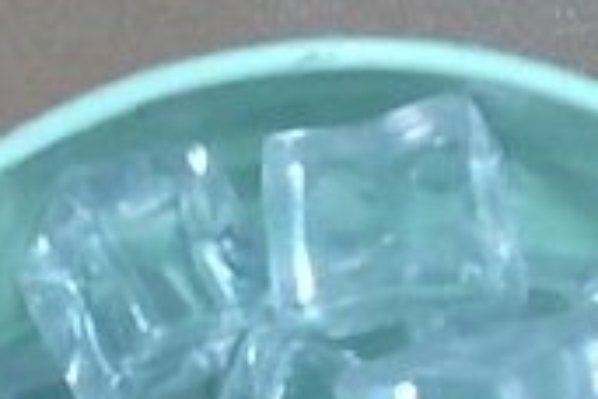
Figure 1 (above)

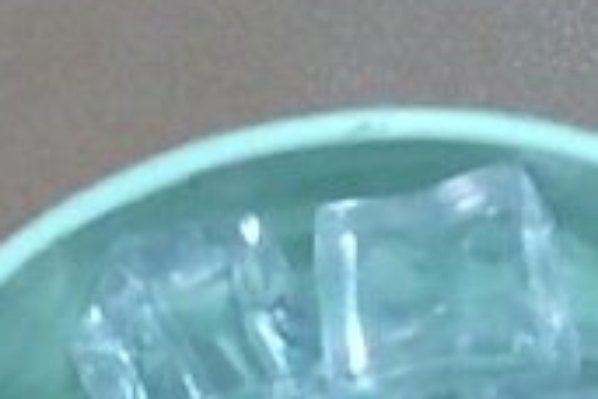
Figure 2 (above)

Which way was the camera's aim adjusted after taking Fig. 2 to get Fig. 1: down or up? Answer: down
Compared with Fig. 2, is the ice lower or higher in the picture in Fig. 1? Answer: higher
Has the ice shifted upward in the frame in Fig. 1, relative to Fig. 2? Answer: yes
